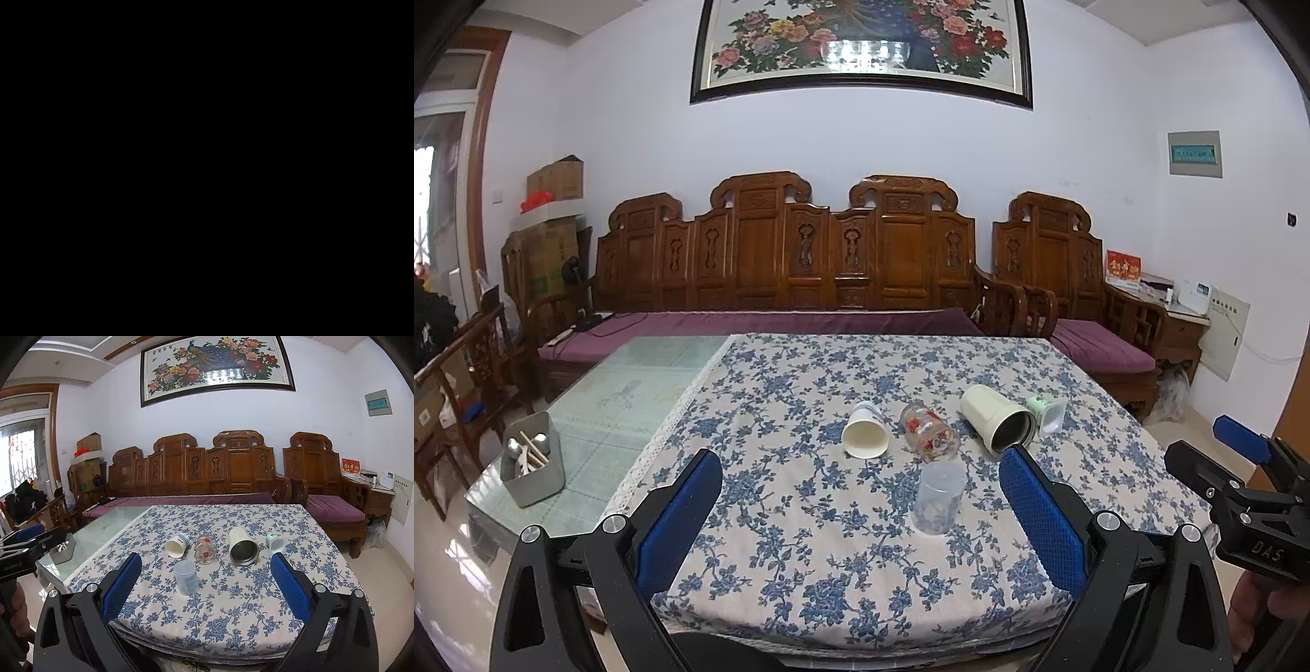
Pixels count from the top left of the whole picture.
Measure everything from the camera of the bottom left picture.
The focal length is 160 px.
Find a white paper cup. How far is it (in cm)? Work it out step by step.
Location: (176, 546)
Edge pixels: (173, 537), (184, 554)
Size in pixels = √((184 - 173)² + (554 - 537)²) = 20 px
Actual size ≈ 6.7 cm
Depth = focal length · actual size / size in pixels = 160 · 6.7 / 20 = 53.6 cm
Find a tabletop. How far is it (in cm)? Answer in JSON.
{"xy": [259, 621], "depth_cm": 27.8}
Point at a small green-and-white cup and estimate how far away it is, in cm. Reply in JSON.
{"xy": [275, 543], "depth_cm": 48.6}
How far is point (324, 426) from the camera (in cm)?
119.9
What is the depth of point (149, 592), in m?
0.38
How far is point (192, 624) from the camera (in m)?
0.29
